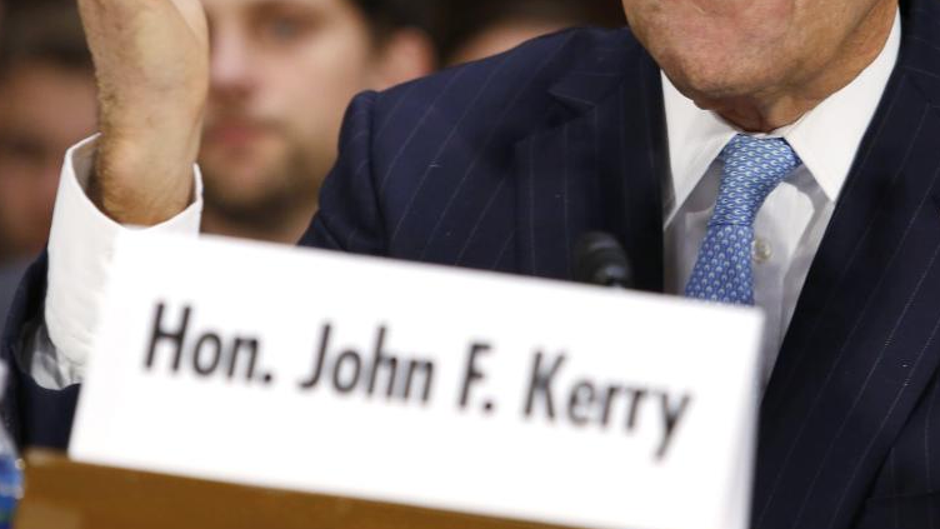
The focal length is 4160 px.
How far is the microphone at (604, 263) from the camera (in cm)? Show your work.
Edges: (603, 231), (603, 287)
Real size across the line of sight ≈ 4.2 cm
Size in the image = 287 - 231 = 56 px
Distance from the camera = focal length * real size / size in the image = 4160 * 4.2 / 56 = 312.0 cm
